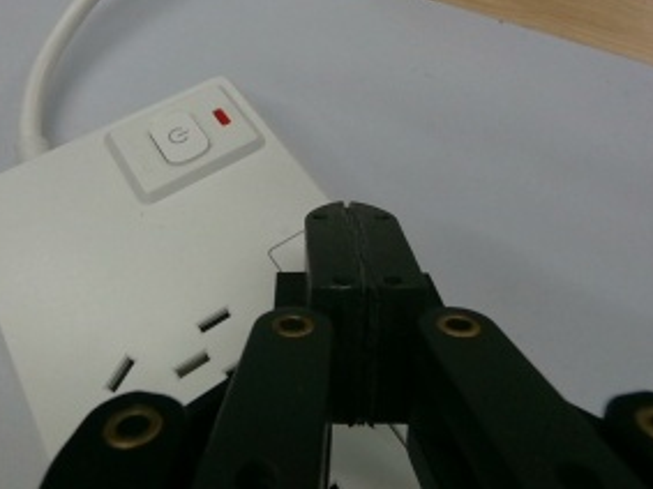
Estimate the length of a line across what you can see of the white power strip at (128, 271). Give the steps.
Actual size ≈ 8.3 cm
Edges: (1, 328), (317, 187)
Size in pixels = √((317 - 1)² + (328 - 187)²) = 346 px
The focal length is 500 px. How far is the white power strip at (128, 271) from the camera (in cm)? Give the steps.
Distance from the camera = focal length × actual size / size in pixels = 500 × 8.3 / 346 = 12.0 cm
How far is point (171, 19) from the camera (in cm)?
20.6
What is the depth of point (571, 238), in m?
0.16
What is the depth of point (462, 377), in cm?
6.1
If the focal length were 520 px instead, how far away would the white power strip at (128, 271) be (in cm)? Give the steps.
Distance from the camera = focal length × actual size / size in pixels = 520 × 8.3 / 346 = 12.5 cm
